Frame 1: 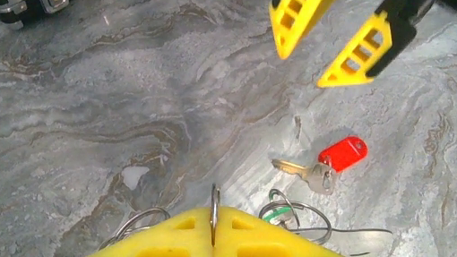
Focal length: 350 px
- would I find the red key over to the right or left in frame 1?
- Right
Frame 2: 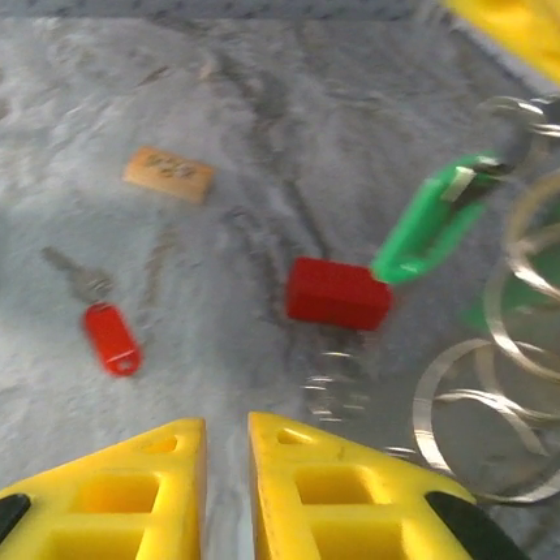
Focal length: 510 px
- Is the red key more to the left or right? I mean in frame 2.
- Left
